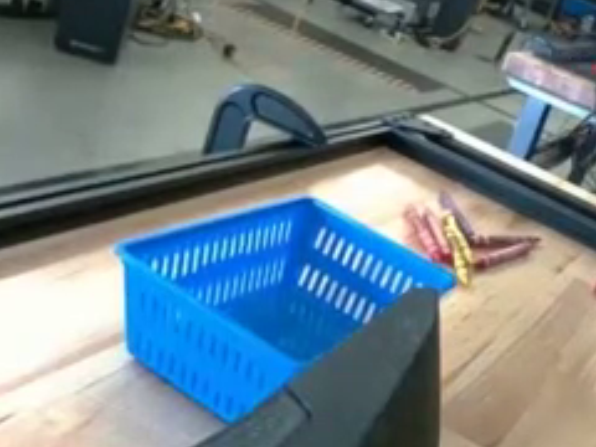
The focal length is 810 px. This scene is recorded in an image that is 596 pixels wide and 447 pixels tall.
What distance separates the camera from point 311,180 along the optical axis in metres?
0.690

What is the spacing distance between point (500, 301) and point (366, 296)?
0.134 meters

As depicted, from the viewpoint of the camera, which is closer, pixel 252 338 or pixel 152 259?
pixel 252 338

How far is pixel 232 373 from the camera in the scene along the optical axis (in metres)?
0.378

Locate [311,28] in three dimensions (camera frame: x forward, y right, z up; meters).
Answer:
(5.193, 0.098, 1.237)

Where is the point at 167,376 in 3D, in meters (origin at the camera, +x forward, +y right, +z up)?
(0.403, -0.057, -0.071)

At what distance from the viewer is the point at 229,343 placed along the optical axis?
1.226 ft

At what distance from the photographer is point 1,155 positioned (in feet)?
8.559

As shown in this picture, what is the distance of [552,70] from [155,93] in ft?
6.795

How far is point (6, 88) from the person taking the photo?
10.115 ft

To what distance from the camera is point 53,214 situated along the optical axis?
0.504 m

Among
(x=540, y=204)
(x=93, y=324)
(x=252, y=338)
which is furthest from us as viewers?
(x=540, y=204)

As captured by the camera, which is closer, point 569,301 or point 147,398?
point 147,398

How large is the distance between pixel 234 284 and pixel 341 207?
0.207 m

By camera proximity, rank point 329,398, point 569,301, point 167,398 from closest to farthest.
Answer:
point 329,398, point 167,398, point 569,301

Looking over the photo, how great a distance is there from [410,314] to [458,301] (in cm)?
47.5

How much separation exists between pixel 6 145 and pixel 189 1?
265.3 centimetres

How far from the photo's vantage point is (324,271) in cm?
50.7

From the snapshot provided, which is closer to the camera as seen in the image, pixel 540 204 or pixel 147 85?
pixel 540 204

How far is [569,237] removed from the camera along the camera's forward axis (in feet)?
2.443

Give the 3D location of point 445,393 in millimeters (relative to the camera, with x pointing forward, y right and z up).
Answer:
(450, 83, -96)

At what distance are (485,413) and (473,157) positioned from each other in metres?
0.442

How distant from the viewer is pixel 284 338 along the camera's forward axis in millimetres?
476
